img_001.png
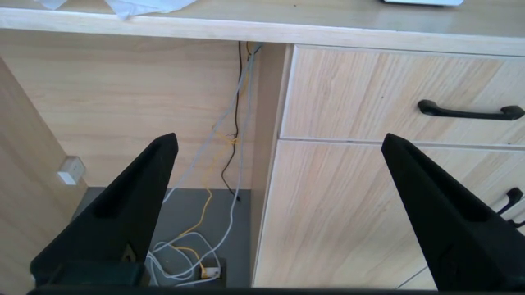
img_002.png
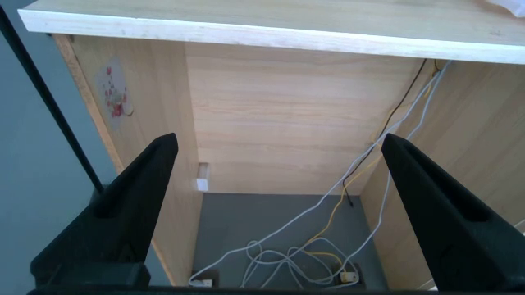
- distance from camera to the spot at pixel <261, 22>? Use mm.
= 242
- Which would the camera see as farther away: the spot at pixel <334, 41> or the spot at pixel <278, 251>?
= spot at pixel <278, 251>
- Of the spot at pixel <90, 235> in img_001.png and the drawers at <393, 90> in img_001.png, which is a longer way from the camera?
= drawers at <393, 90> in img_001.png
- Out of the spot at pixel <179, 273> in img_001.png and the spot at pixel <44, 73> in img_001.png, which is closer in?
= spot at pixel <44, 73> in img_001.png
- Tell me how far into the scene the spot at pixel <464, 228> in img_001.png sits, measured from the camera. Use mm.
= 77
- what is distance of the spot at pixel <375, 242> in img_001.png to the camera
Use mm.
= 611
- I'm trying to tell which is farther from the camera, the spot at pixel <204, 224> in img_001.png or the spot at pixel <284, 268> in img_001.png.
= spot at pixel <204, 224> in img_001.png
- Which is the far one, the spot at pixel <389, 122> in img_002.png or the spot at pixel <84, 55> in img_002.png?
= spot at pixel <389, 122> in img_002.png
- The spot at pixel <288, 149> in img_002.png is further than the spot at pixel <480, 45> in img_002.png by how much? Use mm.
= 764
